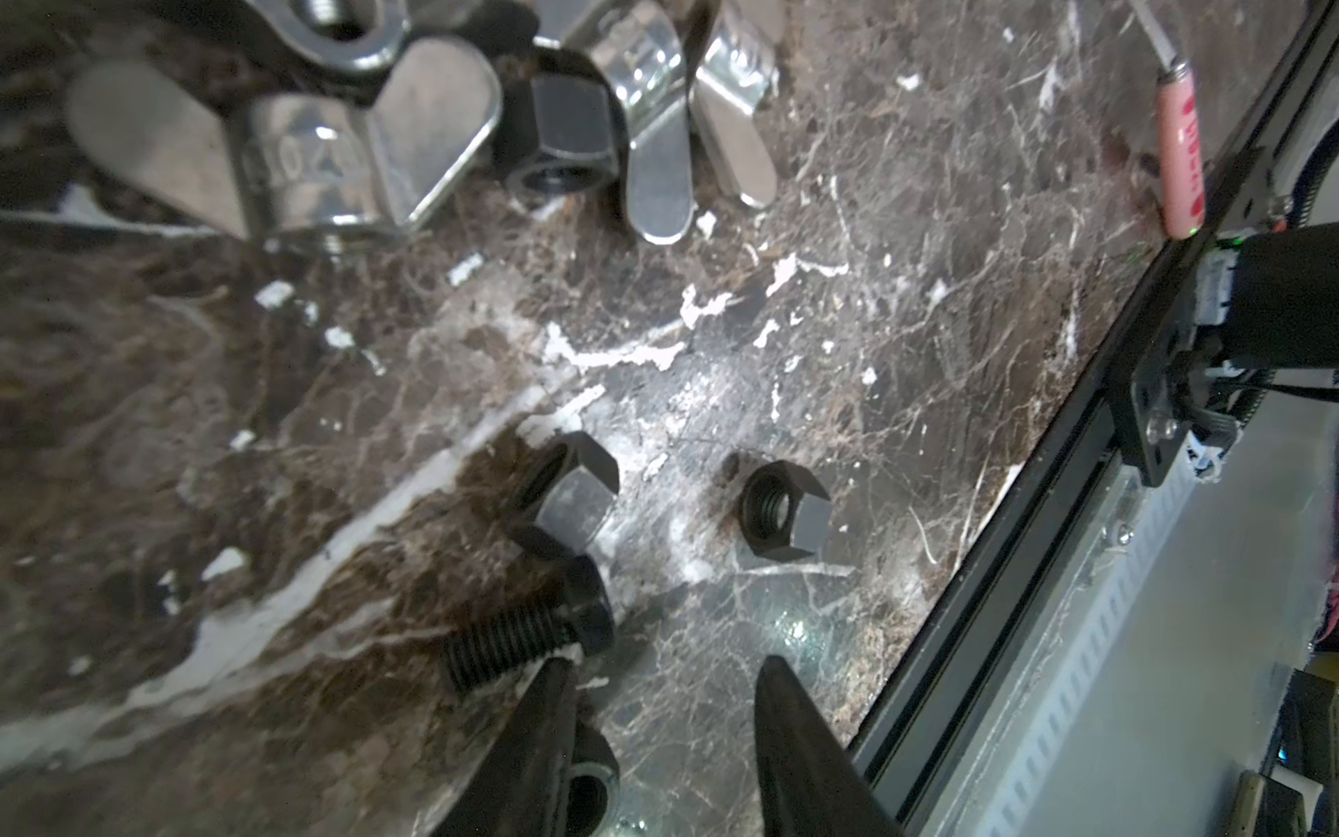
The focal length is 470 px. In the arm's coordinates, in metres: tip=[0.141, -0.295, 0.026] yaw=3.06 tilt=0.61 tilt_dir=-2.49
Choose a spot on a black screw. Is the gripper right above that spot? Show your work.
Black screw: pixel (522, 637)
Going straight down, the gripper lands at: (621, 640)
Offset right in the picture ≈ -0.024 m
Offset up in the picture ≈ 0.009 m
Picture right, in the arm's axes = (cos(yaw), sin(yaw)) = (cos(3.06), sin(3.06)) = (-0.997, 0.082)
Picture up, in the arm's axes = (-sin(yaw), cos(yaw)) = (-0.082, -0.997)
Move = offset right × picture right + offset up × picture up = -0.024 × (-0.997, 0.082) + 0.009 × (-0.082, -0.997) = (0.023, -0.011) m
Target = tip + move = (0.141, -0.295) + (0.023, -0.011) = (0.164, -0.306) m
Length of the move = √(0.023² + (-0.011)²) = 0.025 m
Lined up (within 0.02 m)? 0.025 ≥ 0.02, so no
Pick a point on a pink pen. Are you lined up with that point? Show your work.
Pink pen: pixel (1177, 152)
Going straight down, the gripper lands at: (621, 640)
Offset right in the picture ≈ 0.258 m
Offset up in the picture ≈ 0.149 m
Picture right, in the arm's axes = (cos(yaw), sin(yaw)) = (cos(3.06), sin(3.06)) = (-0.997, 0.082)
Picture up, in the arm's axes = (-sin(yaw), cos(yaw)) = (-0.082, -0.997)
Move = offset right × picture right + offset up × picture up = 0.258 × (-0.997, 0.082) + 0.149 × (-0.082, -0.997) = (-0.269, -0.127) m
Target = tip + move = (0.141, -0.295) + (-0.269, -0.127) = (-0.128, -0.422) m
Length of the move = √((-0.269)² + (-0.127)²) = 0.297 m
Lined up (within 0.02 m)? 0.297 ≥ 0.02, so no
